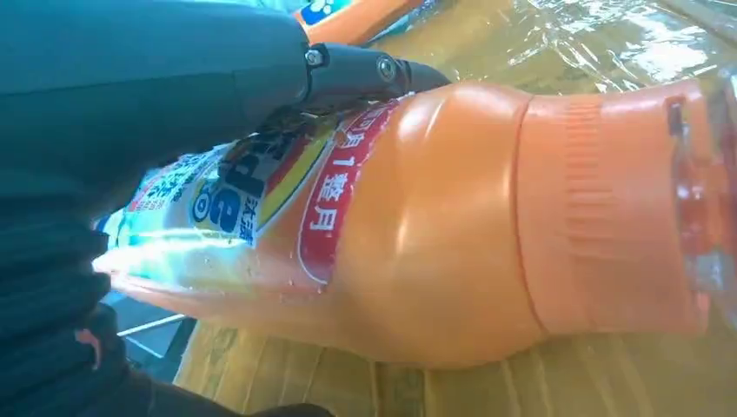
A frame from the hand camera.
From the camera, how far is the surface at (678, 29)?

Approx. 174 mm.

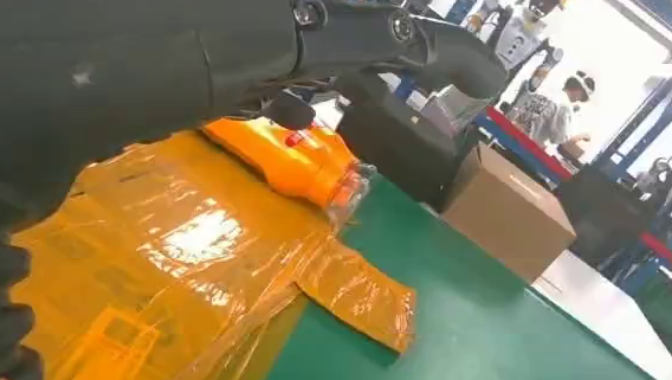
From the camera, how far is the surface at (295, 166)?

Approx. 596 mm.

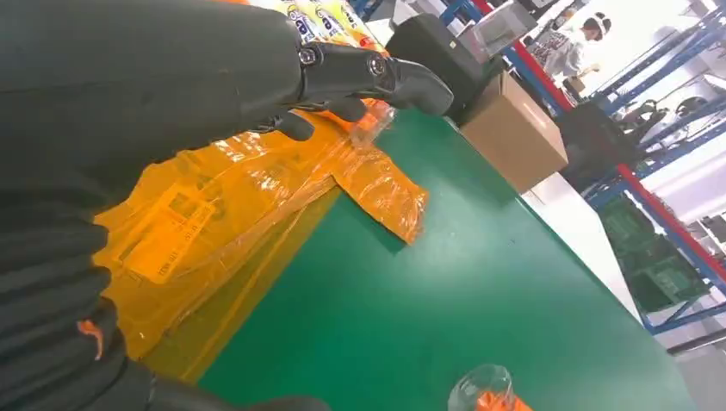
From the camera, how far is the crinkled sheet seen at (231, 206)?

Approx. 312 mm.

